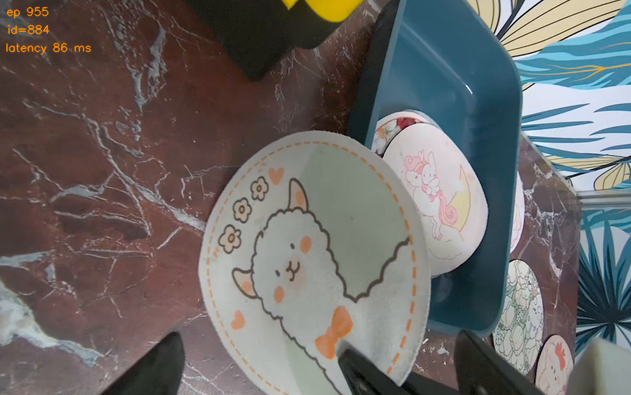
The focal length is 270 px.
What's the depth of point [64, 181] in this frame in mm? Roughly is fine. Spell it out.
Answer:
One hundred eighty-eight millimetres.
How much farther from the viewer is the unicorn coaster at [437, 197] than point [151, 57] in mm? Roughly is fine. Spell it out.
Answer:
One hundred twenty-seven millimetres.
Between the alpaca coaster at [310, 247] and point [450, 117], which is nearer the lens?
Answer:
The alpaca coaster at [310, 247].
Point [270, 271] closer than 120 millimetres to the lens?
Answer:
No.
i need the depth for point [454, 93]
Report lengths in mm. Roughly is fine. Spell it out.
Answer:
Four hundred twelve millimetres.
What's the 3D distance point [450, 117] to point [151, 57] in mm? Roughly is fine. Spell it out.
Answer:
Three hundred eighty-four millimetres.
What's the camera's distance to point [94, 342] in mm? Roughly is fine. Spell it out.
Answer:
One hundred ninety-three millimetres.
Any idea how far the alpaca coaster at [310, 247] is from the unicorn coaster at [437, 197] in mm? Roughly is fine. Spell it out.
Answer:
Two hundred thirty millimetres.
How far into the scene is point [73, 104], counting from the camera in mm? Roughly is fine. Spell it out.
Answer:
One hundred ninety-one millimetres.
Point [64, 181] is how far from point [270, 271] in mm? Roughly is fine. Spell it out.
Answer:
One hundred fifty-one millimetres.
